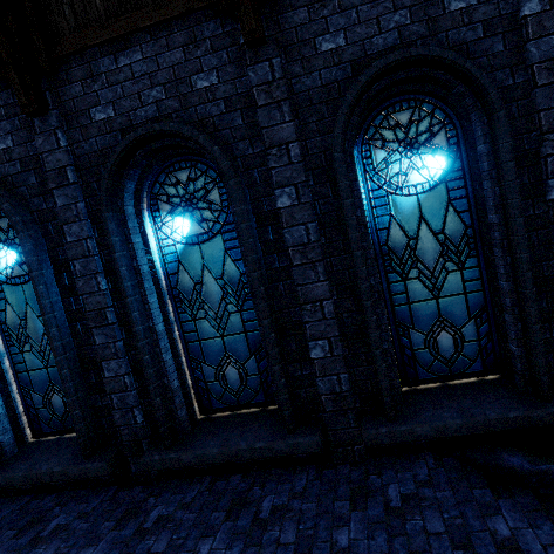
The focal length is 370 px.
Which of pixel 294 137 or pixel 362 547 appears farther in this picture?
pixel 294 137

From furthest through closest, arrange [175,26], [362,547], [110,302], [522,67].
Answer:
[110,302], [175,26], [522,67], [362,547]

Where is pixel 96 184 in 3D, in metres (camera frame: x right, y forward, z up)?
(-2.38, 5.10, 1.24)

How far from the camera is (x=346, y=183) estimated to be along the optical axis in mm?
4171

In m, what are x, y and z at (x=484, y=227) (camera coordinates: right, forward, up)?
(2.55, 4.46, 0.61)

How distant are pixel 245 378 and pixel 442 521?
2.95 metres

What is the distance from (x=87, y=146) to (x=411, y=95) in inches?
166

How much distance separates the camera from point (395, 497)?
4.13 meters

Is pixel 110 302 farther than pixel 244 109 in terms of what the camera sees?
Yes

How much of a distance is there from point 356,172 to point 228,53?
2.10 metres

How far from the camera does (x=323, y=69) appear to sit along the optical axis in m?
4.30

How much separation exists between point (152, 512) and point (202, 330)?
7.76 feet

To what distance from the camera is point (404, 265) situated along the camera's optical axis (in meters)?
4.81

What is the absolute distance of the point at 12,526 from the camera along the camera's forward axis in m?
5.42

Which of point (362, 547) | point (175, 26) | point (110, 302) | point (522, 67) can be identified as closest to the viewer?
point (362, 547)

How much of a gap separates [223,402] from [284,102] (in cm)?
420

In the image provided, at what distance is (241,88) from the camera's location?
178 inches

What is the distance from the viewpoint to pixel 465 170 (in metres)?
4.49

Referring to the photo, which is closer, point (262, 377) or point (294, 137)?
point (294, 137)

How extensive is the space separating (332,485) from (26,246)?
4.99 metres

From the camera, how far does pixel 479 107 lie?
3.96 metres

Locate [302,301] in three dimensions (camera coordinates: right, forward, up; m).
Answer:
(0.34, 4.69, -0.30)

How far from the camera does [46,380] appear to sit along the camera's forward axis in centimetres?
623
